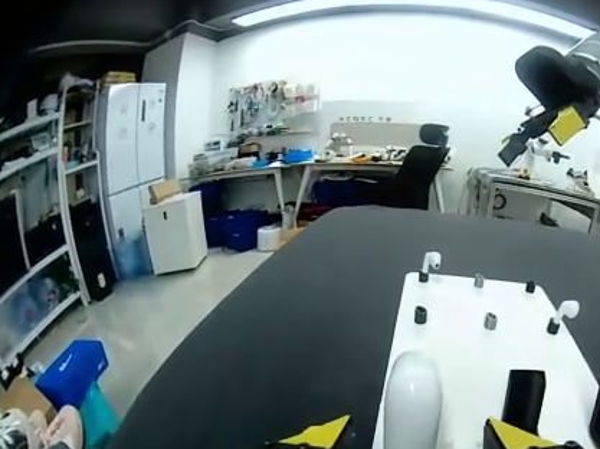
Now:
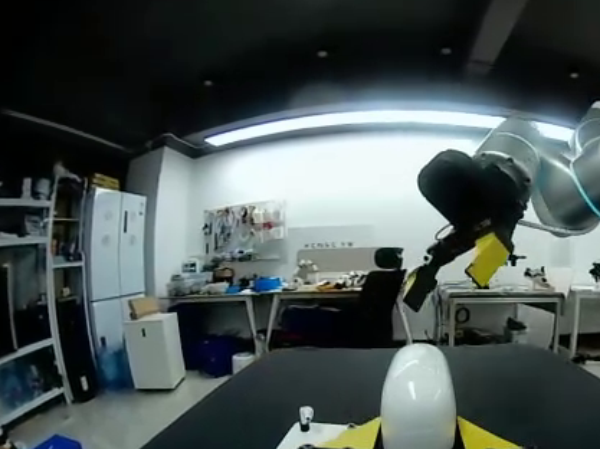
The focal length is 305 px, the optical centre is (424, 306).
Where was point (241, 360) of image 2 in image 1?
[267, 233]
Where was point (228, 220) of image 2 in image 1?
[256, 96]
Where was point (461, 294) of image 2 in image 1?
[502, 179]
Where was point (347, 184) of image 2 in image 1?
[389, 61]
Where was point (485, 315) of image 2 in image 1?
[521, 206]
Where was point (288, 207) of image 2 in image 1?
[322, 83]
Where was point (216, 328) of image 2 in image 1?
[239, 204]
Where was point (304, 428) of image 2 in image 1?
[424, 280]
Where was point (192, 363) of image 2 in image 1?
[214, 240]
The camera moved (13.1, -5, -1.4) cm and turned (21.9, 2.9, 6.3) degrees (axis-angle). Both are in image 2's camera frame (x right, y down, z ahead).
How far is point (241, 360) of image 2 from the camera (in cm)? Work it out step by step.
In image 1: (267, 233)
Lens distortion: too large to triangulate
Depth by eye ≈ 230.5 cm
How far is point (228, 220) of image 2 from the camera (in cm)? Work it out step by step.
In image 1: (256, 96)
Lens distortion: too large to triangulate
Depth by eye ≈ 290.0 cm
